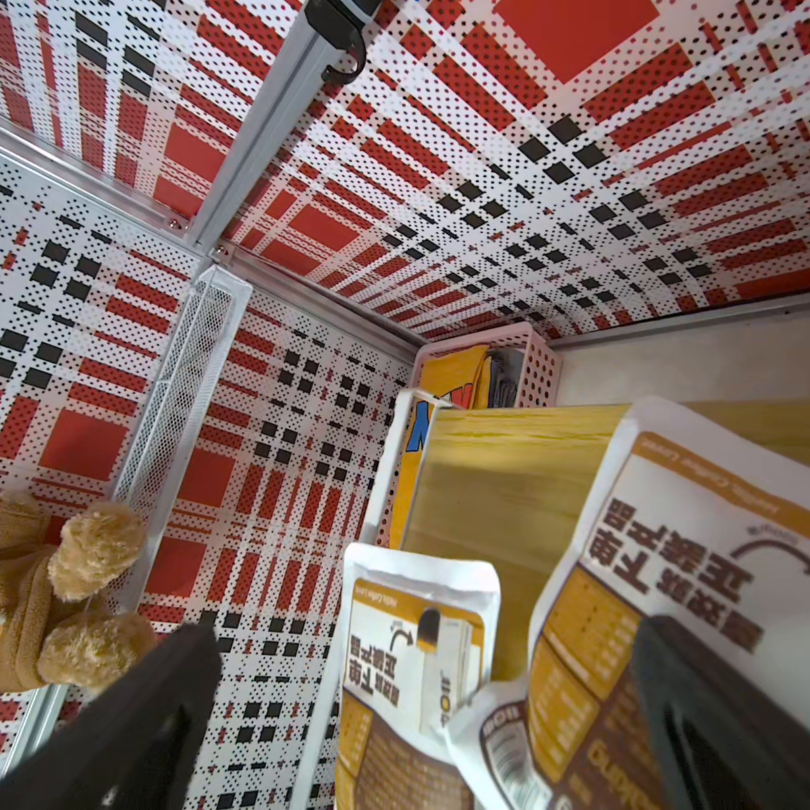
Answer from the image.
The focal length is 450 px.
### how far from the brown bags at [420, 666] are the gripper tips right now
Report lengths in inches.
3 inches

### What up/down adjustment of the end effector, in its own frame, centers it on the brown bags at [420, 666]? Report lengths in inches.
down 2 inches

